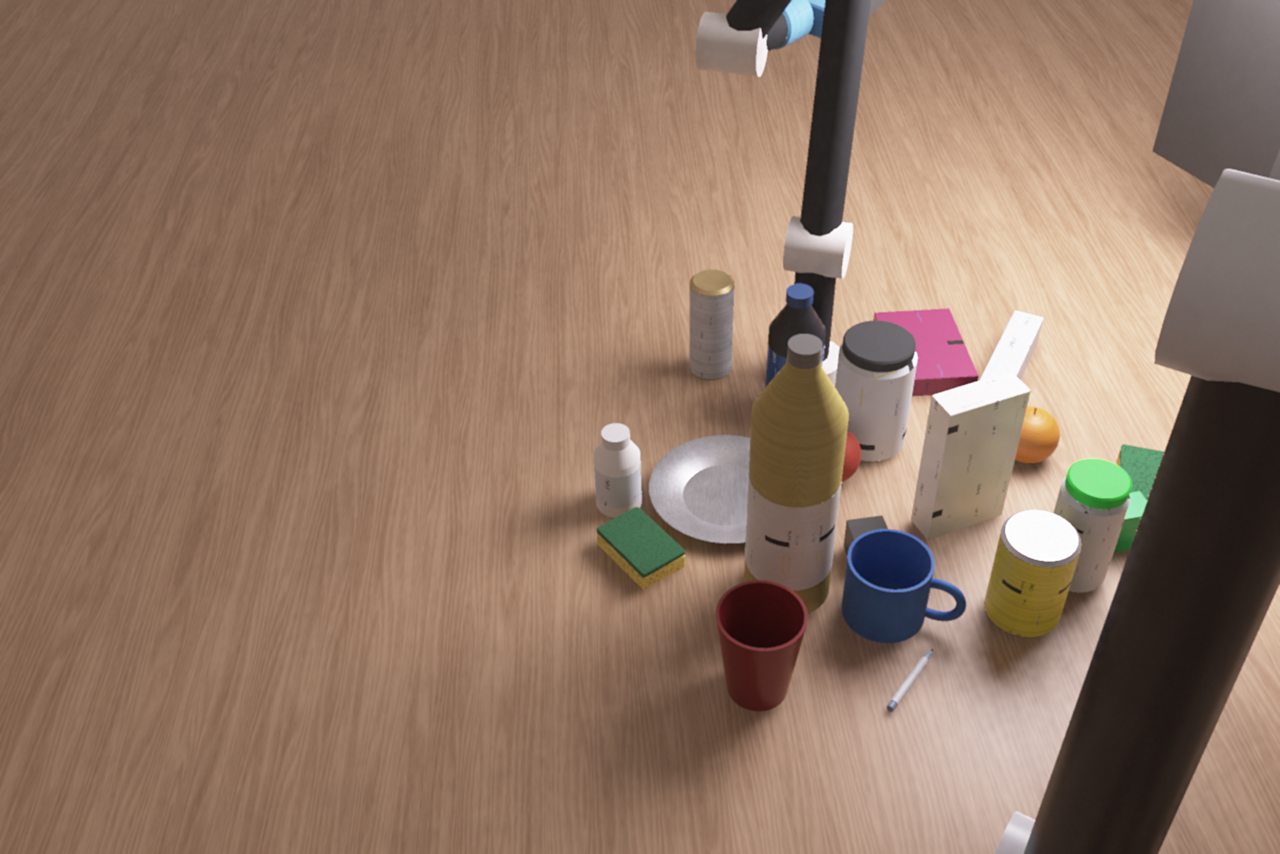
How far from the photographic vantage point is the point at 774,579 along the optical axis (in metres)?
1.221

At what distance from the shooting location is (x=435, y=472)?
4.684ft

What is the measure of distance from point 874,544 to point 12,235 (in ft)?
4.483

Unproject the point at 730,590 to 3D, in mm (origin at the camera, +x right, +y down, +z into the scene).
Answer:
(83, 150, 1143)

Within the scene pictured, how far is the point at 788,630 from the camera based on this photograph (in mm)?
1162

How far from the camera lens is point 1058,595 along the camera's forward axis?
1.186 metres

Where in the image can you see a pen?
(908,682)

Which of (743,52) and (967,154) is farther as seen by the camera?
(967,154)

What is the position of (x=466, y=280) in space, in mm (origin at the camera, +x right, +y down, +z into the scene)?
(-240, -203, 1722)

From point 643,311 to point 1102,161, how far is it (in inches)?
31.67

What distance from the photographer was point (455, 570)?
1.312m

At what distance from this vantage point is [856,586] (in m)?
1.199

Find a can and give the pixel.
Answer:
(711, 324)

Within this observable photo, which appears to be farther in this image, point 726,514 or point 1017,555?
point 726,514

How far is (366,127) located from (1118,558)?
138.3cm

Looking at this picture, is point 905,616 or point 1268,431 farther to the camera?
point 905,616

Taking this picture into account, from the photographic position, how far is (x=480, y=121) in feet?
6.816

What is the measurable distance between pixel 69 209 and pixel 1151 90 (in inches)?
69.40

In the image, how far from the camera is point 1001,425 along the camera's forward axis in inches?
49.40
